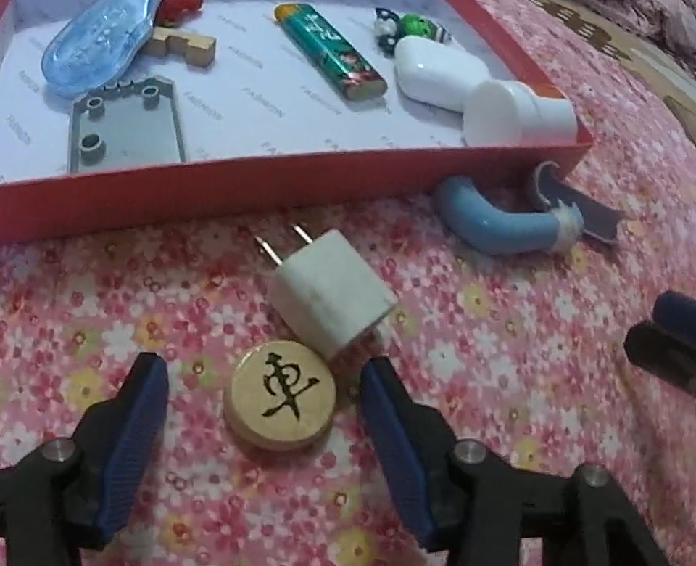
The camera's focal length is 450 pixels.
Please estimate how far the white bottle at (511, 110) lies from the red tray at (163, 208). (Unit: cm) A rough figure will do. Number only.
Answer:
14
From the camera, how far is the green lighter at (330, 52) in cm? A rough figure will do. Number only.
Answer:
19
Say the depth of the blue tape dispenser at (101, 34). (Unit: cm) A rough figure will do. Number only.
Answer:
15
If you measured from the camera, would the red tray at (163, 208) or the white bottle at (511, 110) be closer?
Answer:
red tray
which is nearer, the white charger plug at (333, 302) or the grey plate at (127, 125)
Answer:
white charger plug
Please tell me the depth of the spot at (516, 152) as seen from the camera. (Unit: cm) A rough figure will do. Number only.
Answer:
16
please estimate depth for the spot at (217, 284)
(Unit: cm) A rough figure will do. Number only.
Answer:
14
